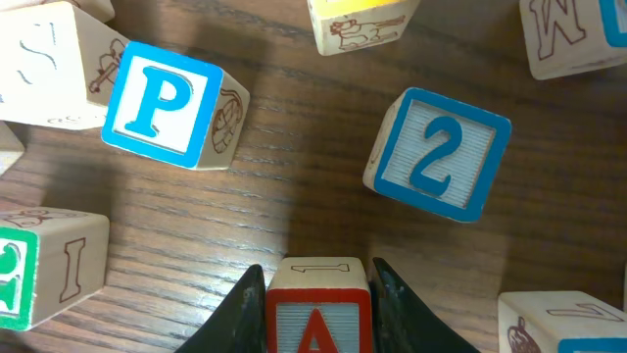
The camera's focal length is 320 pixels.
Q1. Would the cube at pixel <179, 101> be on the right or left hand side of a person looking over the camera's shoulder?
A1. left

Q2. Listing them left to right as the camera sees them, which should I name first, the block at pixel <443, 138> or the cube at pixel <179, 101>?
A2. the cube

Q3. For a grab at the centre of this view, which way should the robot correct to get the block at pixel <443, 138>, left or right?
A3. right

